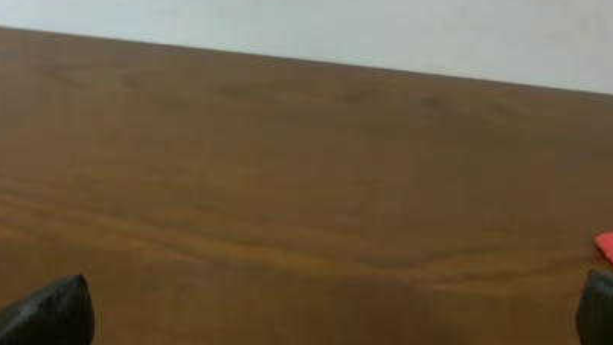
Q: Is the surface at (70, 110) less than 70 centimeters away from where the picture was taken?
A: yes
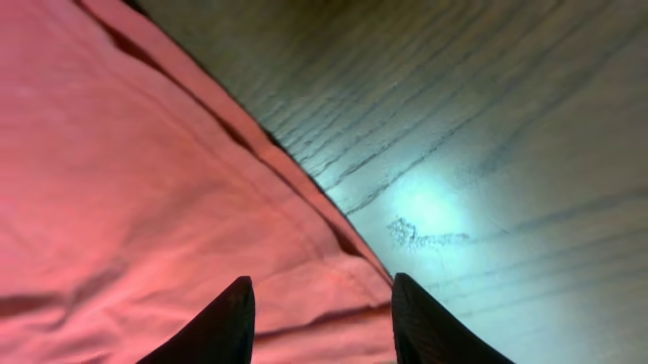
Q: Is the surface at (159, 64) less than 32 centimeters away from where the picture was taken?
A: yes
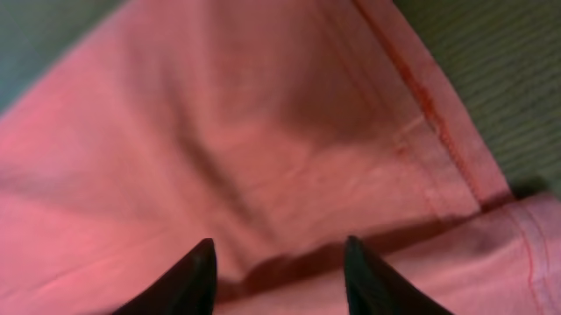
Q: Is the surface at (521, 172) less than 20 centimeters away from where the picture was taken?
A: yes
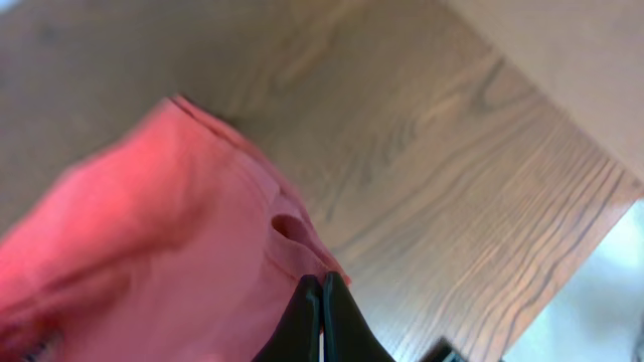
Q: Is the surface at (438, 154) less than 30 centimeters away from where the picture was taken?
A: no
